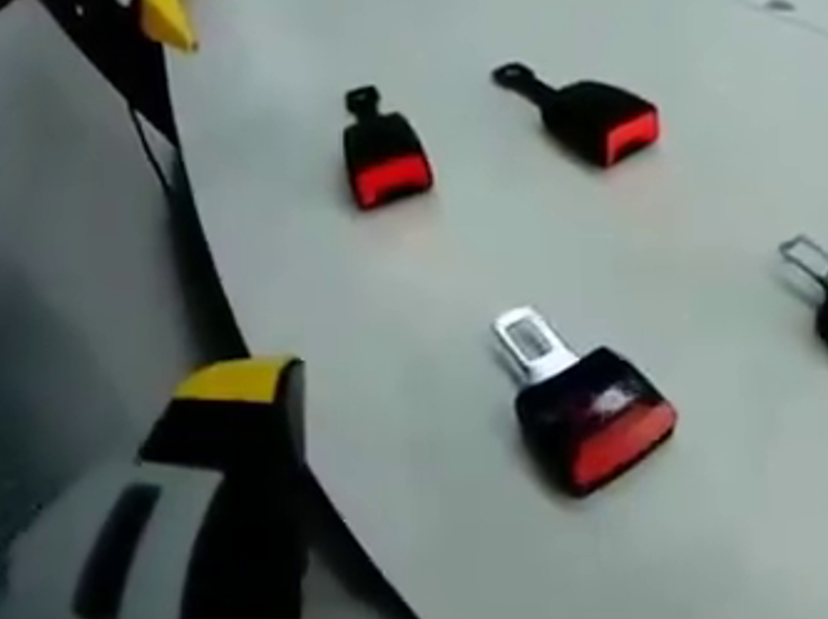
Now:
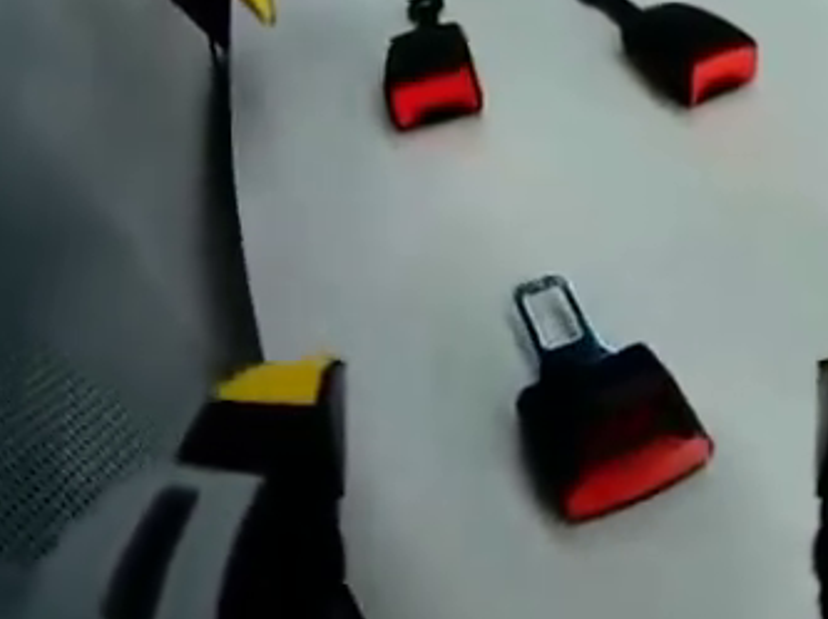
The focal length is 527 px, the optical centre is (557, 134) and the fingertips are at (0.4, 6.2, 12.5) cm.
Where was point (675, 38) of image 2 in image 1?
[588, 111]
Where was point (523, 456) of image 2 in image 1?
[525, 448]
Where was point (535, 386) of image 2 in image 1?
[525, 391]
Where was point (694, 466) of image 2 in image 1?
[666, 433]
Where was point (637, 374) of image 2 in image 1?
[606, 369]
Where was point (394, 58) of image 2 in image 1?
[349, 147]
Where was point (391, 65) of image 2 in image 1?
[349, 153]
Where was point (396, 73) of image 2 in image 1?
[355, 159]
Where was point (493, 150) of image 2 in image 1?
[447, 219]
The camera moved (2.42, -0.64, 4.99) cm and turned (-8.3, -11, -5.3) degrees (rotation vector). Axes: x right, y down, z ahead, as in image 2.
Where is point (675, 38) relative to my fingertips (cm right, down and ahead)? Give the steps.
Match in image 1: (588, 111)
Lens distortion: too large to triangulate
Depth ≈ 27.1 cm
Right of the camera ≈ 6.2 cm
Down from the camera ≈ -5.1 cm
From the fingertips = (right, down, depth) - fingertips = (6.2, -5.1, 27.1) - (0.4, 6.2, 12.5) = (5.8, -11.3, 14.6) cm
Would closing now pinch that exact spot? no
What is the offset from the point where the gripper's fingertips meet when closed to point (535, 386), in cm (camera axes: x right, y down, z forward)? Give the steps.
Match in image 1: (525, 391)
Lens distortion: large, but it mostly cancels out here
Without the rotation = (525, 391) rotated by (8.3, 11, 5.3) degrees = (607, 303)
Parallax in y = 303 - 386 = -83 px
Pixels from centre = 303 - 134 = 169 px
Depth = (focal length · move down - pixels from centre · move ahead) / parallax = (527 · (-0.64) - 169 · 4.99) / (-83) = (-337.28 - 843.31) / (-83) = -1180.59 / (-83) = 14.2 cm
Right of the camera ≈ -0.6 cm
Down from the camera ≈ 7.4 cm
From the fingertips = (right, down, depth) - fingertips = (-0.6, 7.4, 14.2) - (0.4, 6.2, 12.5) = (-1.0, 1.2, 1.7) cm
Would closing now pinch that exact spot? no
